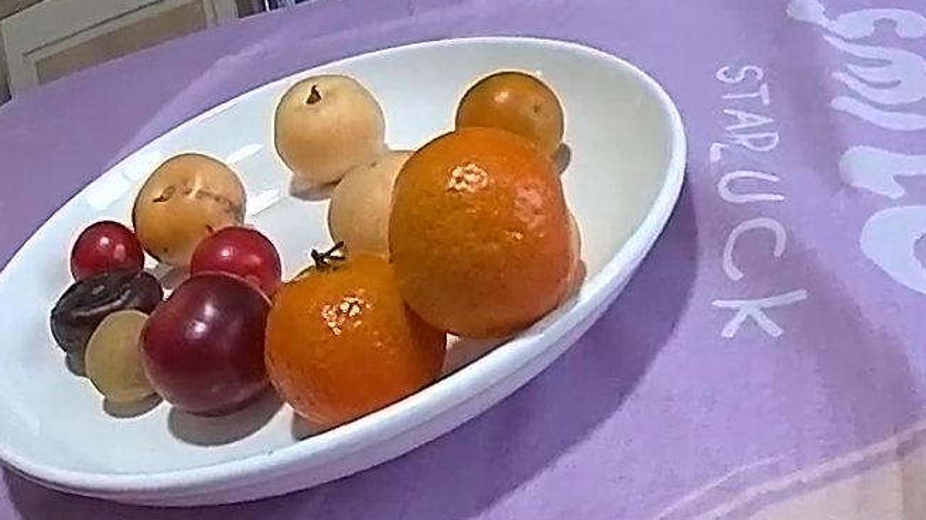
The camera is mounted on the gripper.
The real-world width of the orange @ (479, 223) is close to 4cm.
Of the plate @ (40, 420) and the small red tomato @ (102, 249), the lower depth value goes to the plate.
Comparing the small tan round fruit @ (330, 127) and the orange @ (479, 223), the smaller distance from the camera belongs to the orange.
